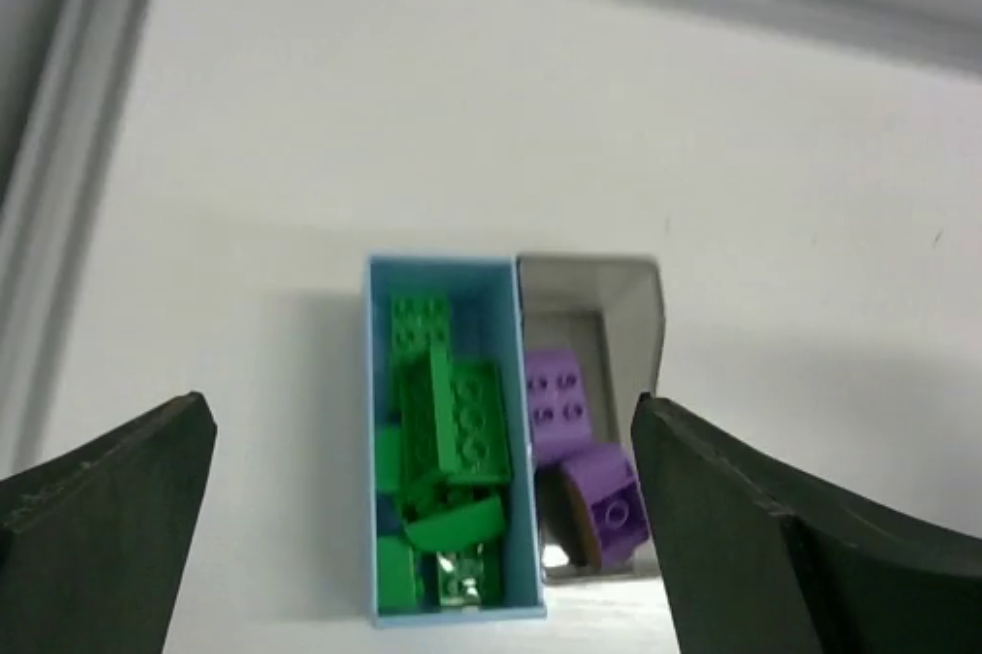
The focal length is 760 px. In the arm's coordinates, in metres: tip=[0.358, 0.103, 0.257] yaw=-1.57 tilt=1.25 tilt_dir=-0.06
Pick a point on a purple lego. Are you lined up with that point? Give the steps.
Purple lego: at (559, 424)
Where the gripper would land if lowered vertically: (346, 538)
Gap right in the picture: about 0.103 m
Gap up in the picture: about 0.053 m
Picture right, in the arm's axes = (cos(yaw), sin(yaw)) = (cos(-1.57), sin(-1.57)) = (0.001, -1.000)
Picture up, in the arm's axes = (-sin(yaw), cos(yaw)) = (1.000, 0.001)
Move = gap right * picture right + gap up * picture up = 0.103 * (0.001, -1.000) + 0.053 * (1.000, 0.001) = (0.053, -0.103) m
Target = tip + move = (0.358, 0.103) + (0.053, -0.103) = (0.411, 0.000) m
Distance to move = sqrt(0.053^2 + (-0.103)^2) = 0.116 m
Lined up (within 0.02 m)? 0.116 >= 0.02, so no
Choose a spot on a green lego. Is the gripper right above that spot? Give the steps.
Green lego: at (474, 523)
Where the gripper would land if lowered vertically: (346, 538)
Gap right in the picture: about 0.057 m
Gap up in the picture: about 0.003 m
Picture right, in the arm's axes = (cos(yaw), sin(yaw)) = (cos(-1.57), sin(-1.57)) = (0.001, -1.000)
Picture up, in the arm's axes = (-sin(yaw), cos(yaw)) = (1.000, 0.001)
Move = gap right * picture right + gap up * picture up = 0.057 * (0.001, -1.000) + 0.003 * (1.000, 0.001) = (0.003, -0.057) m
Target = tip + move = (0.358, 0.103) + (0.003, -0.057) = (0.361, 0.046) m
Distance to move = sqrt(0.003^2 + (-0.057)^2) = 0.057 m
Lined up (within 0.02 m)? 0.057 >= 0.02, so no
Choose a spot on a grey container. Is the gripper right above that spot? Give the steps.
Grey container: at (594, 307)
Where the gripper would land if lowered vertically: (346, 538)
Gap right in the picture: about 0.141 m
Gap up in the picture: about 0.133 m
Picture right, in the arm's axes = (cos(yaw), sin(yaw)) = (cos(-1.57), sin(-1.57)) = (0.001, -1.000)
Picture up, in the arm's axes = (-sin(yaw), cos(yaw)) = (1.000, 0.001)
Move = gap right * picture right + gap up * picture up = 0.141 * (0.001, -1.000) + 0.133 * (1.000, 0.001) = (0.133, -0.141) m
Target = tip + move = (0.358, 0.103) + (0.133, -0.141) = (0.491, -0.038) m
Distance to move = sqrt(0.133^2 + (-0.141)^2) = 0.194 m
Lined up (within 0.02 m)? 0.194 >= 0.02, so no
